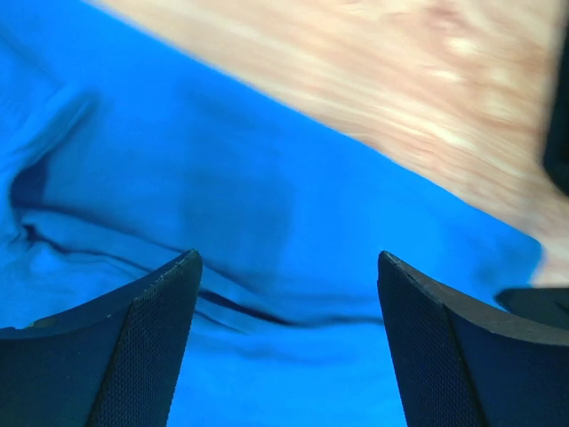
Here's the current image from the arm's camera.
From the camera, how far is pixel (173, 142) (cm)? Approximately 16.0 cm.
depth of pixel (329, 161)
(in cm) Approximately 20.1 cm.
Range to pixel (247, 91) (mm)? Approximately 173 mm.
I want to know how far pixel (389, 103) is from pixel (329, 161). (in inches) Approximately 2.5 in.
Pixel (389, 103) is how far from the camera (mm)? Approximately 225 mm.
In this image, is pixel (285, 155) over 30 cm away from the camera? No.
